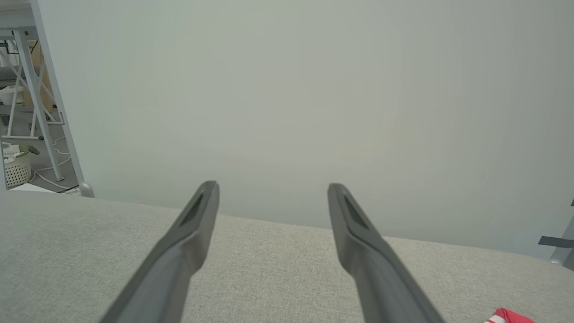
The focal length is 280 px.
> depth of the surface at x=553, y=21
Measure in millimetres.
430 mm
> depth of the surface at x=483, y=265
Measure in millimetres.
380 mm
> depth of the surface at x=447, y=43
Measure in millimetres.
469 mm
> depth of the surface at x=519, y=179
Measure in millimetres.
525 mm
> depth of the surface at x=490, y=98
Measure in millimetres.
487 mm
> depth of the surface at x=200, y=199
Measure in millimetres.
95 mm
